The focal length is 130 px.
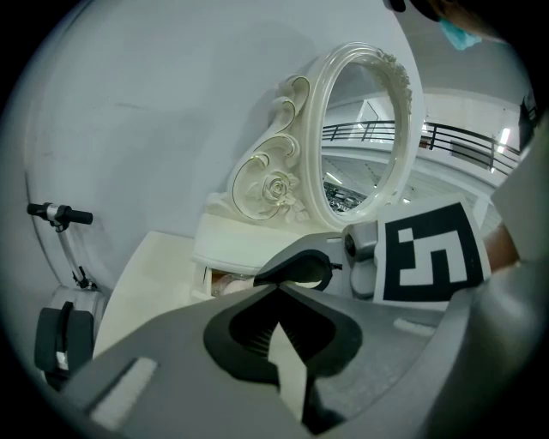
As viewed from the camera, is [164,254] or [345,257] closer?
[345,257]

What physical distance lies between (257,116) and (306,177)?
0.546 ft

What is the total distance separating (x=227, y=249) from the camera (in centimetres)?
17.7

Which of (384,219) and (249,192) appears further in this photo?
(249,192)

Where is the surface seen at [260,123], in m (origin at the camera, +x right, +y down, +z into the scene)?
(-0.031, -0.204, 0.231)

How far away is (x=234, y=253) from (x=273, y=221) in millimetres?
145

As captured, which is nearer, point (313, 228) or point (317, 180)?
point (317, 180)

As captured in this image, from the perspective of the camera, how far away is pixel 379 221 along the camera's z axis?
74mm

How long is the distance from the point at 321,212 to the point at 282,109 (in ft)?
0.829

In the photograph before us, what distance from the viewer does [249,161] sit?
8.57 inches

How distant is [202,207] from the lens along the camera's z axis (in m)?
0.263

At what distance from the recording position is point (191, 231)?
27.7 cm

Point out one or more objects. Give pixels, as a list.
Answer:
- drawer (226, 280)

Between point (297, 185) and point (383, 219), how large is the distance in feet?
0.748

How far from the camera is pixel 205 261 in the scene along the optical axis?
0.142m

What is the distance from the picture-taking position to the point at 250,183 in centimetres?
24.3

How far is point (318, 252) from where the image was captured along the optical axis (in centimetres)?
12.3

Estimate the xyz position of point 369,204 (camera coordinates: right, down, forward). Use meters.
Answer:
(0.381, -0.066, 0.457)
